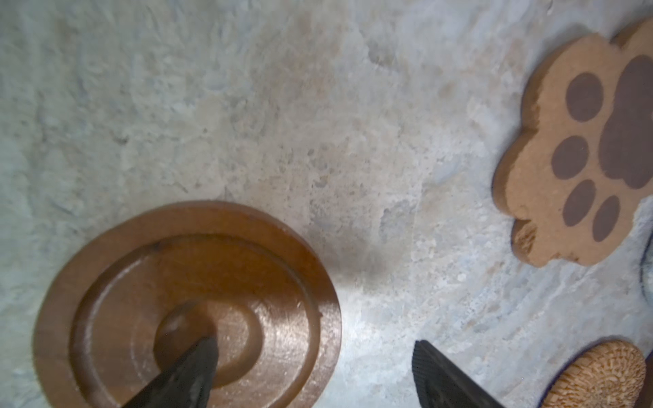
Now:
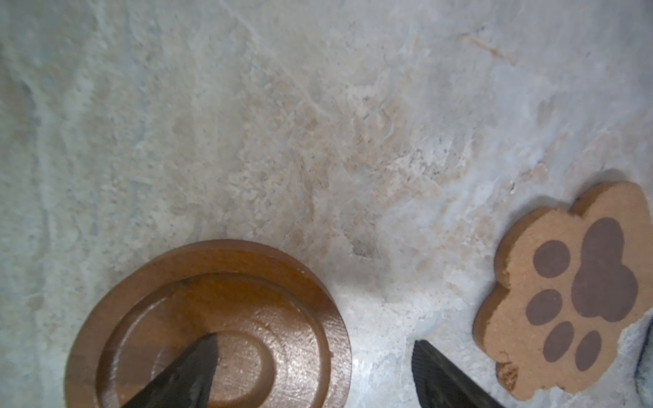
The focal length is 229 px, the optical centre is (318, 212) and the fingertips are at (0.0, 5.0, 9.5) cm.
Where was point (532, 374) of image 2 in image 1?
[549, 237]
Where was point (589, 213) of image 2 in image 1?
[628, 45]
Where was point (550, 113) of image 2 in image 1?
out of view
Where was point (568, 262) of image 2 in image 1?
[600, 105]
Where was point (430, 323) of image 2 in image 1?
[448, 169]
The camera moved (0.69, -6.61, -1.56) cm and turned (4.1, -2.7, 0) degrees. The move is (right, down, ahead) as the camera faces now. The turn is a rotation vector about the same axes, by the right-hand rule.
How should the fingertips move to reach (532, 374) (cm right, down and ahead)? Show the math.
In image 1: (549, 237)
Lens distortion: small, but non-square pixels can throw off triangulation
Estimated depth ~ 13.2 cm
Right of the camera ~ 12.4 cm
Down from the camera ~ 8.7 cm
From the fingertips = (right, down, depth) - fingertips = (12.4, 8.7, 13.2) - (0.0, 5.0, 9.5) = (12.4, 3.7, 3.7) cm
Between the fingers? no
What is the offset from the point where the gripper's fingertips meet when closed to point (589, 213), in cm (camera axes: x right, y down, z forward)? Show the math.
In image 1: (628, 45)
Lens distortion: small
With the camera's turn undone = (628, 45) rotated by (-4.1, 2.7, 0) degrees = (644, 59)
Parallax in y = 59 - 213 = -154 px
Pixels from centre = 59 - 212 = -153 px
Depth = (focal length * move down - pixels from centre * move ahead) / parallax = (229 * (-6.61) - (-153) * (-1.56)) / (-154) = (-1513.69 - 238.68) / (-154) = -1752.37 / (-154) = 11.4 cm
Right of the camera = (x - centre x) * depth / focal length = (589 - 318) * 11.4 / 229 = 13.5 cm
Down from the camera = (y - centre y) * depth / focal length = (213 - 212) * 11.4 / 229 = 0.0 cm
From the fingertips = (right, down, depth) - fingertips = (13.5, 0.0, 11.4) - (0.0, 5.0, 9.5) = (13.5, -5.0, 1.9) cm
Between the fingers? no
